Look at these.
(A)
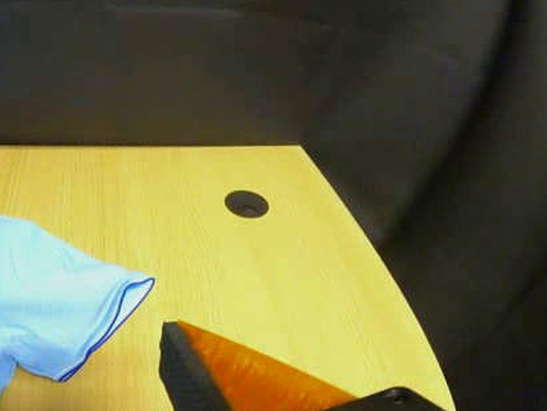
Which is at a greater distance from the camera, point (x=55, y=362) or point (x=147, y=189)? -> point (x=147, y=189)
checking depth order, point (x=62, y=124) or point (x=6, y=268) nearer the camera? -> point (x=6, y=268)
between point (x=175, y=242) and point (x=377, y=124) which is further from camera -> point (x=377, y=124)
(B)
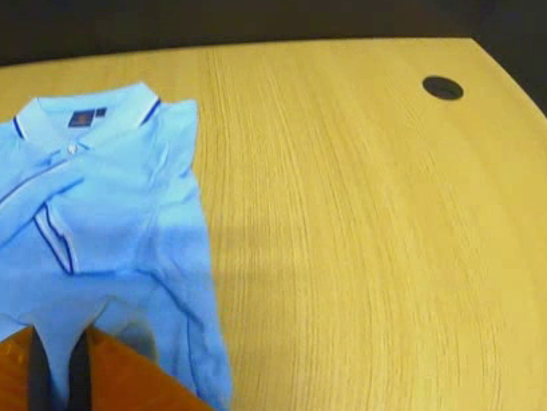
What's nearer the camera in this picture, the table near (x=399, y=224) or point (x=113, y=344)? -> point (x=113, y=344)
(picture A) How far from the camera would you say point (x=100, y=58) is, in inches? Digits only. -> 16.7
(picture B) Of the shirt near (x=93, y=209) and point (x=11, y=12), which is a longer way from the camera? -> point (x=11, y=12)
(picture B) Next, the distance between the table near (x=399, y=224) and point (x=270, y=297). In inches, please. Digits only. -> 5.3
